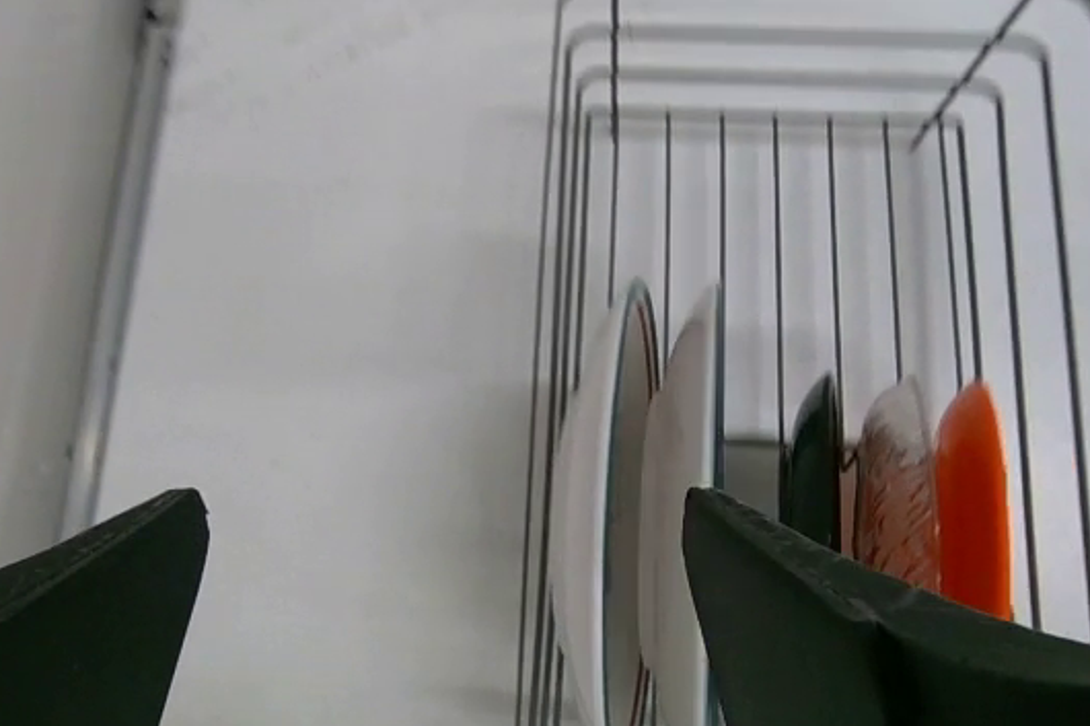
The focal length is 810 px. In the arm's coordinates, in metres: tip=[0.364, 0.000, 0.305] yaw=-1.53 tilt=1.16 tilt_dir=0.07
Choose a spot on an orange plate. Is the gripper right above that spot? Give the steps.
Orange plate: pixel (971, 459)
Going straight down, the gripper lands at: (497, 594)
Error right in the picture ~ 0.184 m
Error up in the picture ~ 0.040 m
Picture right, in the arm's axes = (cos(yaw), sin(yaw)) = (cos(-1.53), sin(-1.53)) = (0.041, -0.999)
Picture up, in the arm's axes = (-sin(yaw), cos(yaw)) = (0.999, 0.041)
Move = error right * picture right + error up * picture up = 0.184 * (0.041, -0.999) + 0.040 * (0.999, 0.041) = (0.048, -0.182) m
New position = tip + move = (0.364, 0.000) + (0.048, -0.182) = (0.412, -0.182) m
Distance to move = sqrt(0.048**2 + (-0.182)**2) = 0.188 m
Lined up (within 0.02 m)? 0.188 >= 0.02, so no
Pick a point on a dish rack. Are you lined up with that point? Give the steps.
Dish rack: pixel (870, 149)
Going straight down, the gripper lands at: (497, 594)
Error right in the picture ~ 0.222 m
Error up in the picture ~ 0.252 m
Picture right, in the arm's axes = (cos(yaw), sin(yaw)) = (cos(-1.53), sin(-1.53)) = (0.041, -0.999)
Picture up, in the arm's axes = (-sin(yaw), cos(yaw)) = (0.999, 0.041)
Move = error right * picture right + error up * picture up = 0.222 * (0.041, -0.999) + 0.252 * (0.999, 0.041) = (0.261, -0.211) m
New position = tip + move = (0.364, 0.000) + (0.261, -0.211) = (0.625, -0.211) m
Distance to move = sqrt(0.261**2 + (-0.211)**2) = 0.336 m
Lined up (within 0.02 m)? 0.336 >= 0.02, so no
